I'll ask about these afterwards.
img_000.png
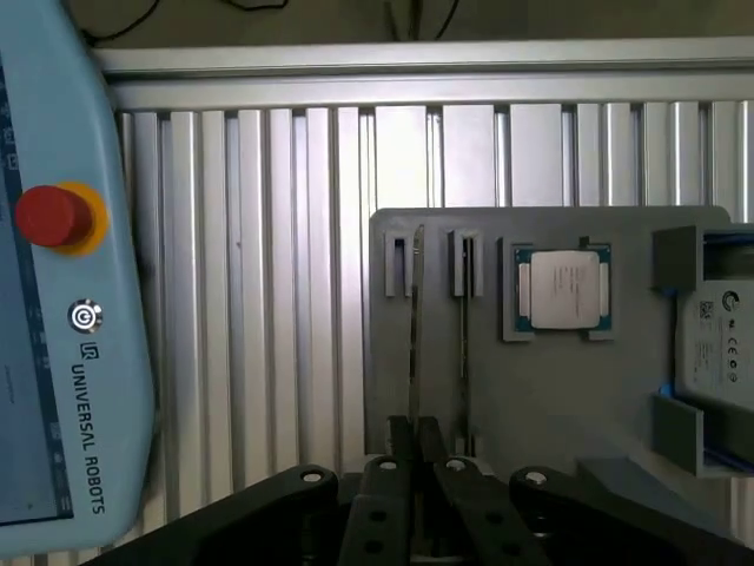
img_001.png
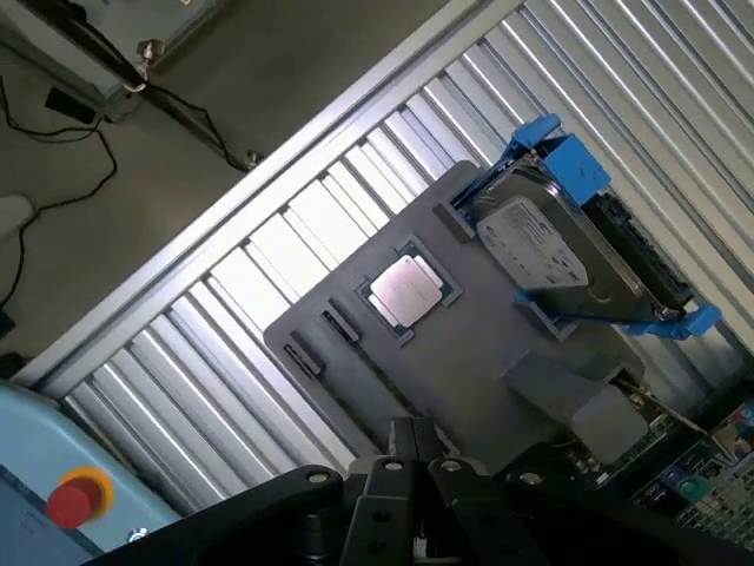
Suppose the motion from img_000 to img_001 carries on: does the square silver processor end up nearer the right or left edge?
left
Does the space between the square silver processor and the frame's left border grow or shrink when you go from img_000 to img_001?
shrink
